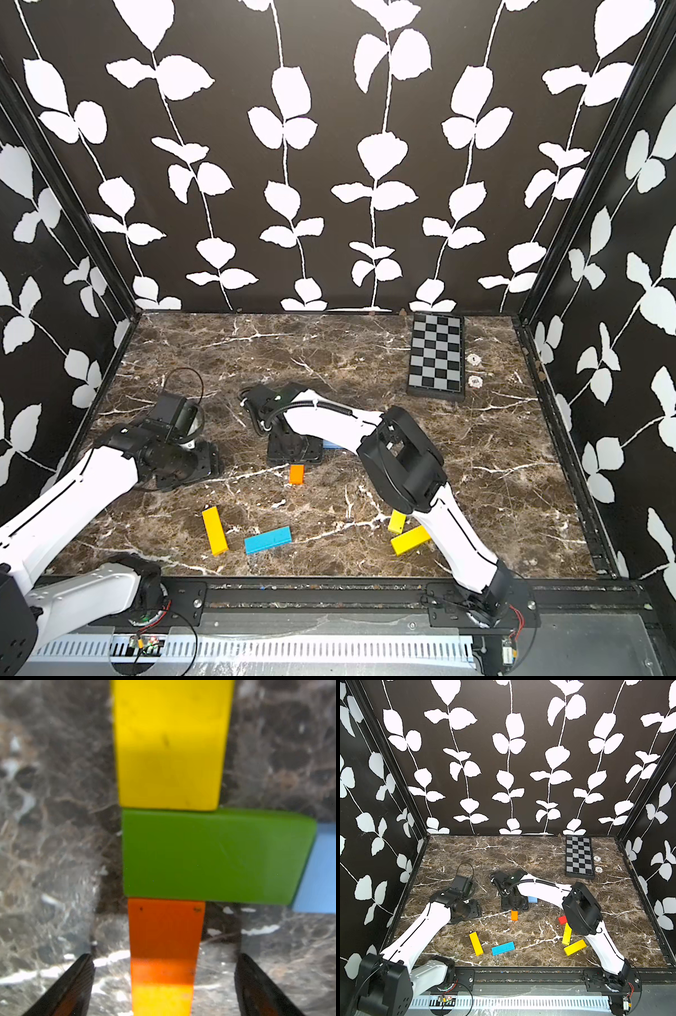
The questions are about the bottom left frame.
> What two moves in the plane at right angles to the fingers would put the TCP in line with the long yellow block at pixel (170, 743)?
Move 0.1 inches to the right and 3.5 inches up.
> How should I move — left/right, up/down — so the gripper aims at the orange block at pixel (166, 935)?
0.0 inches to the right and 1.1 inches up in the gripper's own frame.
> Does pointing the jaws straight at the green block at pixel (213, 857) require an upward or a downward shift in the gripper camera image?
Should be up.
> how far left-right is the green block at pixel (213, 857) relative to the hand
Best guess: 0.6 inches to the right.
